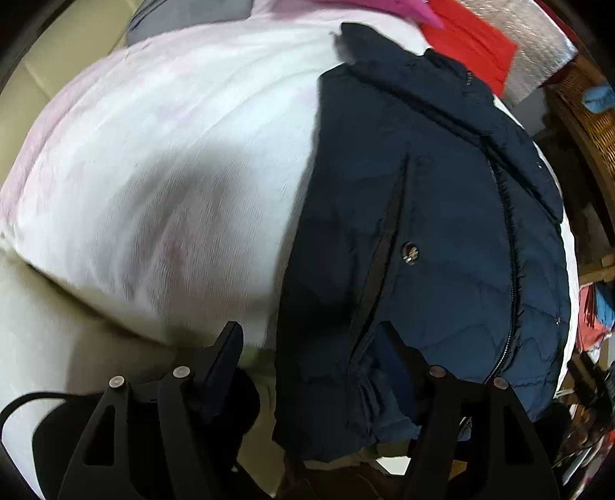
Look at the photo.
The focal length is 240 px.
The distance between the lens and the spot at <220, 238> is 5.9 in.
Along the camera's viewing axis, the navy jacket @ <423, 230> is 6.1 in out.
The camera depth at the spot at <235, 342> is 3.9 in.
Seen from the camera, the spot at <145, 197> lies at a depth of 5.6 in.
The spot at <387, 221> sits 6.1 in from the camera.
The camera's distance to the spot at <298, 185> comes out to 6.6 in.
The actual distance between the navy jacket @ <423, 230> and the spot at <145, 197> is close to 8.2 in.
